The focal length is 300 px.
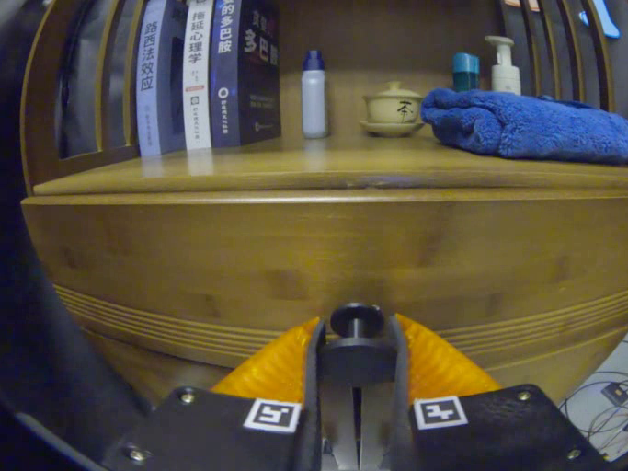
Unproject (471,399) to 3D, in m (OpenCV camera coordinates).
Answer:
(0.042, 0.056, 0.065)

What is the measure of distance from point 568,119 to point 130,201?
0.294m

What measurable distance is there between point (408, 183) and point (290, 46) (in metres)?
0.436

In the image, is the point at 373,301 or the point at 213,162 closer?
the point at 373,301

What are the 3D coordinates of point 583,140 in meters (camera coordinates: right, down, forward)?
(0.186, -0.073, 0.137)

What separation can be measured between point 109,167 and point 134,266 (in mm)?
154

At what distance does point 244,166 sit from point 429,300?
136mm

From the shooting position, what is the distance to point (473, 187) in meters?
0.132

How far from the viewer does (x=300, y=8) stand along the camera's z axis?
0.372m

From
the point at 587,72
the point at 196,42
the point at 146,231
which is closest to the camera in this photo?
the point at 146,231

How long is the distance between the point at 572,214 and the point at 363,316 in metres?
0.131

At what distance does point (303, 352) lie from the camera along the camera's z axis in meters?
0.119

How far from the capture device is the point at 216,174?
0.154 metres

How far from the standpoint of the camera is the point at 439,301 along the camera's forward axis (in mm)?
148

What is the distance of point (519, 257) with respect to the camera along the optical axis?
5.21 inches

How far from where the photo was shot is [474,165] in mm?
148

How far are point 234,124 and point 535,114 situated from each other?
302 millimetres

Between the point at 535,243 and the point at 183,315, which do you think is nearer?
the point at 535,243

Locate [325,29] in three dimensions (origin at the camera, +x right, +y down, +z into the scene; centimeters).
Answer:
(0.4, -38.5, 38.6)

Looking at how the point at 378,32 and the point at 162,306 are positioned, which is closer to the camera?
the point at 162,306

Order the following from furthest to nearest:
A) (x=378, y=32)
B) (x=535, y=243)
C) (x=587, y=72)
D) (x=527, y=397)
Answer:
(x=378, y=32) > (x=587, y=72) > (x=535, y=243) > (x=527, y=397)

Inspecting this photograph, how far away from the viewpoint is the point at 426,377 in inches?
3.59

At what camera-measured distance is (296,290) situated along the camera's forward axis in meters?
0.154
